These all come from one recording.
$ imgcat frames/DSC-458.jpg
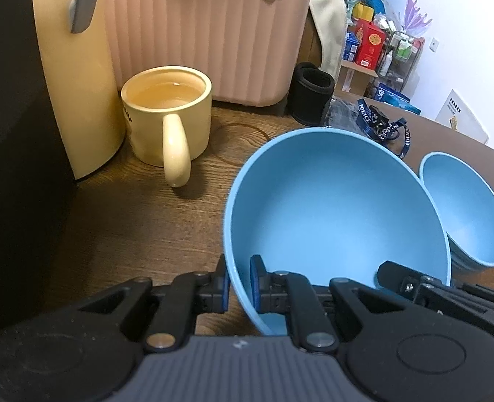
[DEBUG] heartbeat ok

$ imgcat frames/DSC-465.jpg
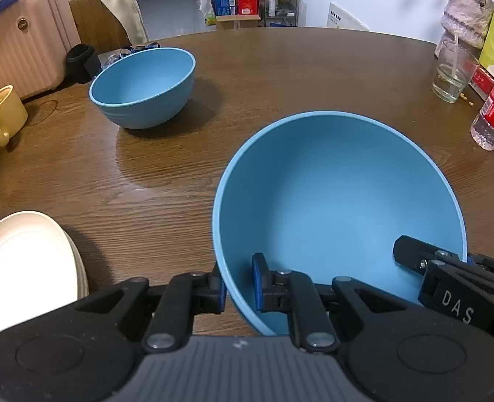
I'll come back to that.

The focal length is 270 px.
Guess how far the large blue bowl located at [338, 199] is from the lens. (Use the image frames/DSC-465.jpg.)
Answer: Roughly 20.0 centimeters from the viewpoint.
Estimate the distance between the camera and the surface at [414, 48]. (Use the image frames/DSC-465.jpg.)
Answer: Its depth is about 55.6 centimeters.
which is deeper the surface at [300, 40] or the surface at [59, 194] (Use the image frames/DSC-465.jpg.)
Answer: The surface at [300, 40] is more distant.
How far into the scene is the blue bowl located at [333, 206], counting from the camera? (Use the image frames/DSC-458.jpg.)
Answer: It's roughly 20.3 centimeters from the lens.
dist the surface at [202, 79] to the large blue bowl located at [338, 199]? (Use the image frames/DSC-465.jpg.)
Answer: Best guess: 34.3 centimeters.
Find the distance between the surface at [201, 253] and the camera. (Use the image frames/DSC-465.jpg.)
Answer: Estimated at 26.4 centimeters.
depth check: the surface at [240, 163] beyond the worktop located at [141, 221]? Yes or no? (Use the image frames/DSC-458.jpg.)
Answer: Yes.
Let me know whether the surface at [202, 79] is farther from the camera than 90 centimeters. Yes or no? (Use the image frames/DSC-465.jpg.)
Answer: No.
